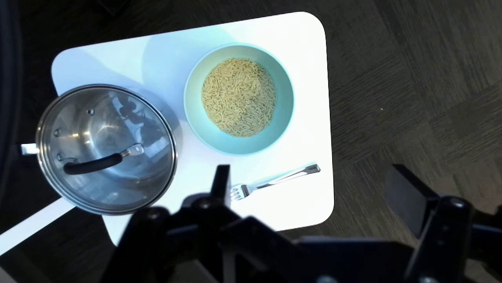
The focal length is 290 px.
Can you tell how far the steel pot is from the camera? Use a full sentence. -> The estimated depth of the steel pot from the camera is 39.2cm.
what is distance between the steel pot @ column 107, row 189 and the blue bowl @ column 240, row 146
Use a full sentence. -> The segment joining the steel pot and the blue bowl has a length of 19.1cm.
I need the width of the steel pot. Use a full sentence. -> From the image, the width of the steel pot is estimated at 16.8cm.
Check which of the silver fork and the blue bowl is farther from the camera. Use a full sentence. -> When the silver fork and the blue bowl are compared by camera distance, the farther is the silver fork.
